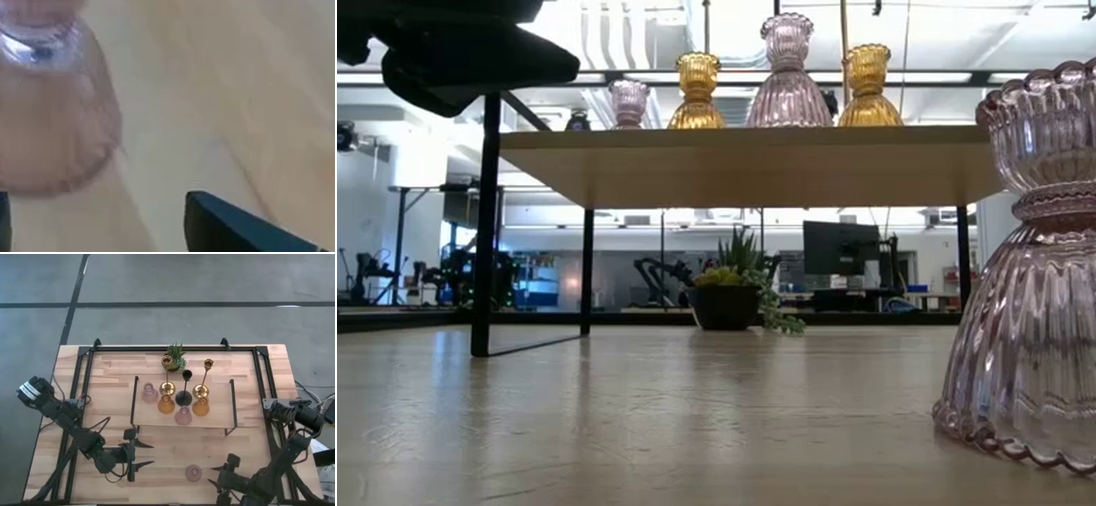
the holder at <34, 60> camera depth: 0.134m.
depth of pixel <203, 39>: 0.224m.
3D dist pixel <246, 182> to the holder at <34, 60>: 0.097m.
